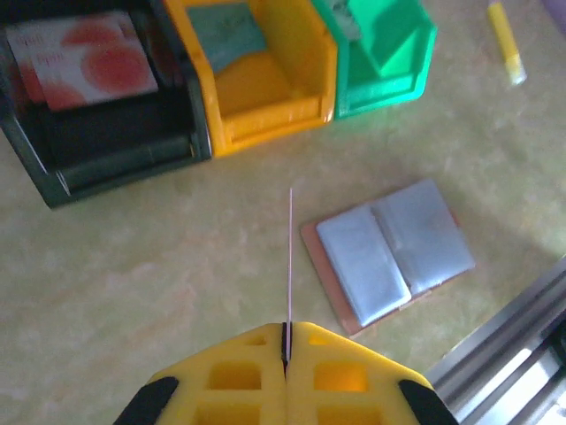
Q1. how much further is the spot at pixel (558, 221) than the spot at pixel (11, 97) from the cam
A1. ~21.9 centimeters

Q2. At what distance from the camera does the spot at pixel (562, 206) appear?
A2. ~43.3 centimeters

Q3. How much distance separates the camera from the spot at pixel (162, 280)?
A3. ~26.8 centimeters

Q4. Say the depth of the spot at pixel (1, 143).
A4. ~26.1 centimeters

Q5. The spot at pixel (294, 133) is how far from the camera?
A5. ~34.4 centimeters

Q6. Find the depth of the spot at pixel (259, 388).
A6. ~6.3 centimeters

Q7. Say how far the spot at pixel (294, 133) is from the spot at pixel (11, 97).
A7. ~22.3 centimeters

